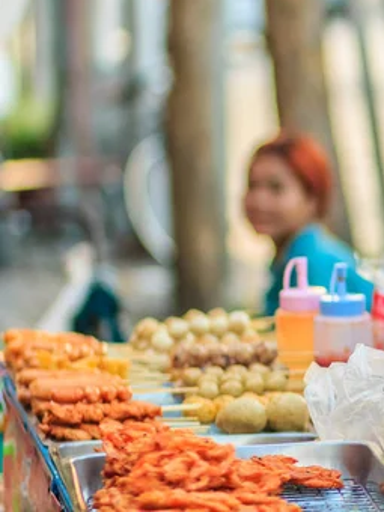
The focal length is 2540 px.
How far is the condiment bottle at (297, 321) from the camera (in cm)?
662.2
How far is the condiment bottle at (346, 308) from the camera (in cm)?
612.4
